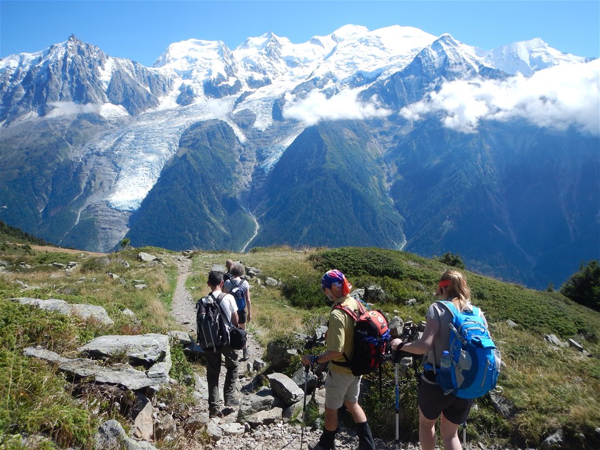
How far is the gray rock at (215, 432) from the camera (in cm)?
619.9
